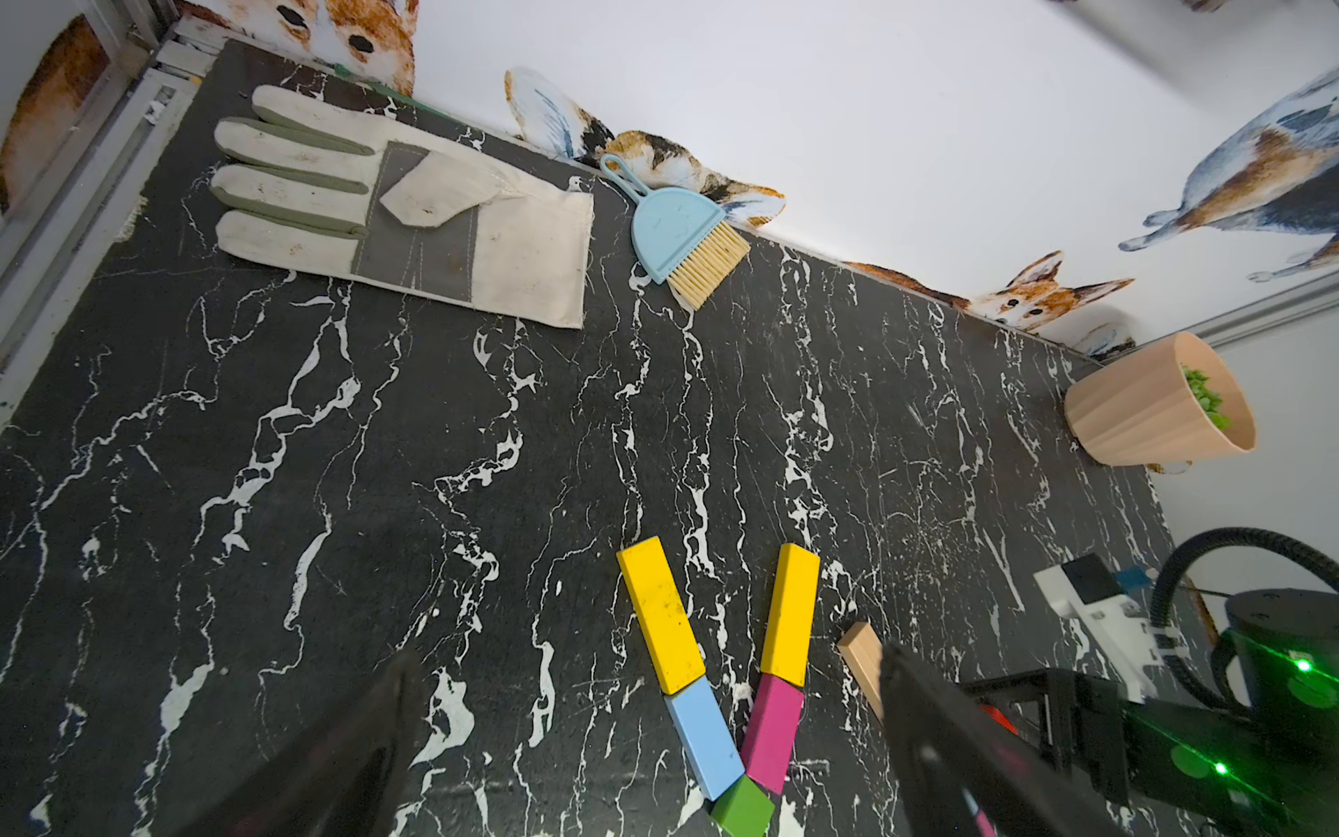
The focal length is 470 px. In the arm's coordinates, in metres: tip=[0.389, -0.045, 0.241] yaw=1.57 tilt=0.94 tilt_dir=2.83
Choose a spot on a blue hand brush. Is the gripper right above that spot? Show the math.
Blue hand brush: at (690, 248)
Where the gripper would land: (509, 642)
Error right in the picture ≈ 0.126 m
Error up in the picture ≈ 0.311 m
Picture right, in the arm's axes = (cos(yaw), sin(yaw)) = (cos(1.57), sin(1.57)) = (0.001, 1.000)
Picture up, in the arm's axes = (-sin(yaw), cos(yaw)) = (-1.000, 0.001)
Move = error right × picture right + error up × picture up = 0.126 × (0.001, 1.000) + 0.311 × (-1.000, 0.001) = (-0.311, 0.126) m
Target = tip + move = (0.389, -0.045) + (-0.311, 0.126) = (0.078, 0.081) m
Distance to move = √((-0.311)² + 0.126²) = 0.336 m
Lined up (within 0.02 m)? 0.336 ≥ 0.02, so no
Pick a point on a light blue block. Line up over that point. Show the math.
Light blue block: at (699, 722)
Where the gripper would land: (509, 642)
Error right in the picture ≈ 0.120 m
Error up in the picture ≈ -0.045 m
Picture right, in the arm's axes = (cos(yaw), sin(yaw)) = (cos(1.57), sin(1.57)) = (0.001, 1.000)
Picture up, in the arm's axes = (-sin(yaw), cos(yaw)) = (-1.000, 0.001)
Move = error right × picture right + error up × picture up = 0.120 × (0.001, 1.000) + (-0.045) × (-1.000, 0.001) = (0.045, 0.120) m
Target = tip + move = (0.389, -0.045) + (0.045, 0.120) = (0.434, 0.075) m
Distance to move = √(0.045² + 0.120²) = 0.128 m
Lined up before the move (within 0.02 m)? 0.128 ≥ 0.02, so no
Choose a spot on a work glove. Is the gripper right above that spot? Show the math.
Work glove: at (360, 199)
Where the gripper would land: (509, 642)
Error right in the picture ≈ -0.136 m
Error up in the picture ≈ 0.269 m
Picture right, in the arm's axes = (cos(yaw), sin(yaw)) = (cos(1.57), sin(1.57)) = (0.001, 1.000)
Picture up, in the arm's axes = (-sin(yaw), cos(yaw)) = (-1.000, 0.001)
Move = error right × picture right + error up × picture up = -0.136 × (0.001, 1.000) + 0.269 × (-1.000, 0.001) = (-0.269, -0.136) m
Target = tip + move = (0.389, -0.045) + (-0.269, -0.136) = (0.120, -0.181) m
Distance to move = √((-0.269)² + (-0.136)²) = 0.301 m
Lined up (within 0.02 m)? 0.301 ≥ 0.02, so no
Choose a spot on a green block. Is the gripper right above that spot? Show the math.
Green block: at (741, 812)
Where the gripper would land: (509, 642)
Error right in the picture ≈ 0.147 m
Error up in the picture ≈ -0.091 m
Picture right, in the arm's axes = (cos(yaw), sin(yaw)) = (cos(1.57), sin(1.57)) = (0.001, 1.000)
Picture up, in the arm's axes = (-sin(yaw), cos(yaw)) = (-1.000, 0.001)
Move = error right × picture right + error up × picture up = 0.147 × (0.001, 1.000) + (-0.091) × (-1.000, 0.001) = (0.091, 0.147) m
Target = tip + move = (0.389, -0.045) + (0.091, 0.147) = (0.480, 0.102) m
Distance to move = √(0.091² + 0.147²) = 0.173 m
Lined up (within 0.02 m)? 0.173 ≥ 0.02, so no
